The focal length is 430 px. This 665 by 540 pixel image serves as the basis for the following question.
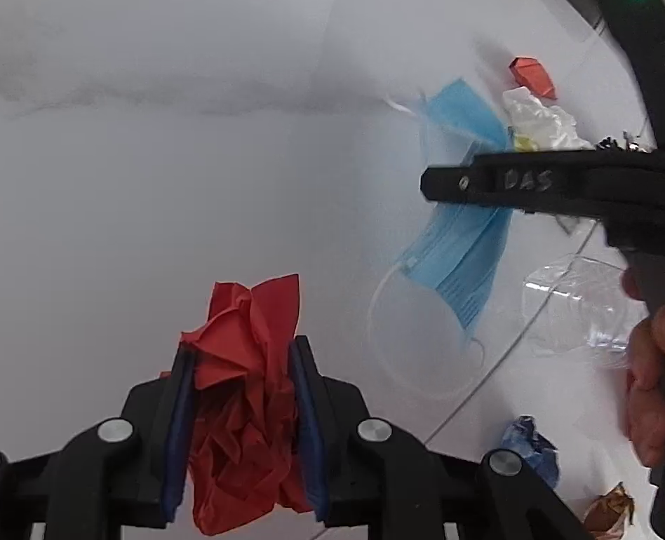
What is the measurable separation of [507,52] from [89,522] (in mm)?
530

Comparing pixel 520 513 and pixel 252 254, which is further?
pixel 252 254

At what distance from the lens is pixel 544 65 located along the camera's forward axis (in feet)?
1.47

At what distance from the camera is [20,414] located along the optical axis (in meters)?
0.16

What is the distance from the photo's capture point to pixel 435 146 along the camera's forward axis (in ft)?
1.03

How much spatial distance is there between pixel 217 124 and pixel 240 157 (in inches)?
1.22

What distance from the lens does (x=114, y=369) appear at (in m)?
0.19

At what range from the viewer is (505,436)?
238 millimetres

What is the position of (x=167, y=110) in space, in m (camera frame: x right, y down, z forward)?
(-0.106, -0.106, 0.256)

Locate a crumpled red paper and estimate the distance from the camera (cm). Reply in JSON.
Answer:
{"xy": [245, 353], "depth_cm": 10.5}

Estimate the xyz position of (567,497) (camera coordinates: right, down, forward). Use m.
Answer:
(0.171, 0.154, 0.237)

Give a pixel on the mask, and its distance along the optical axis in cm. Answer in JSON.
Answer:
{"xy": [460, 241], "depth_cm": 23.2}

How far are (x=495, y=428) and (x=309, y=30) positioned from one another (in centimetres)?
33.5

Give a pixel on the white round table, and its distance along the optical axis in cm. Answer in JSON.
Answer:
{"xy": [38, 212], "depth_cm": 20.3}

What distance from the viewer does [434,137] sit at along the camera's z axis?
0.32m

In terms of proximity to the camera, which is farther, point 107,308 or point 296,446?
point 107,308

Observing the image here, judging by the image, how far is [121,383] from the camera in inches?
7.33

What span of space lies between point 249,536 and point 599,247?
35.0 cm

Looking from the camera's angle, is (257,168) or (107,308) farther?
(257,168)

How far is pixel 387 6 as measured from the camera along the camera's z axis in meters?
0.39
